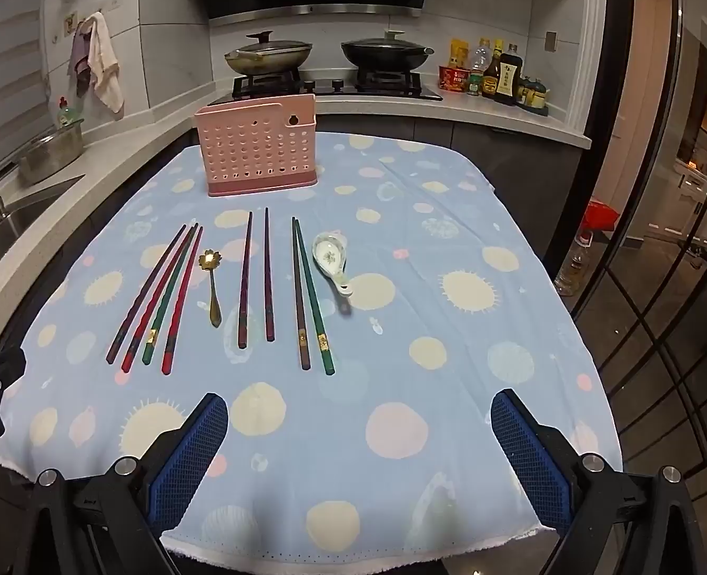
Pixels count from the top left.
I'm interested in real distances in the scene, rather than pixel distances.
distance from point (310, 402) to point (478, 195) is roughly 445mm
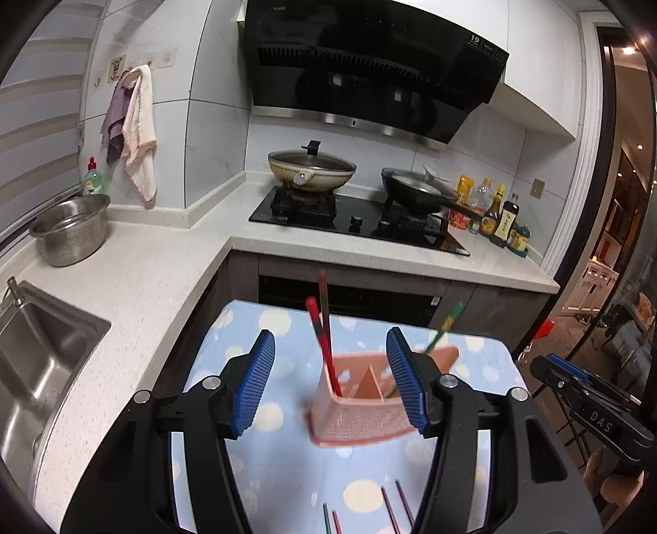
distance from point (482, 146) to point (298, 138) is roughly 942mm
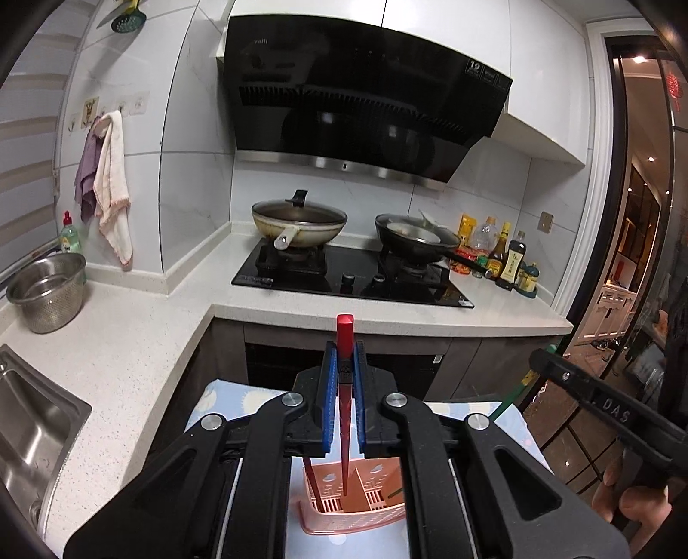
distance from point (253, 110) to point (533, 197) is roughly 1356mm
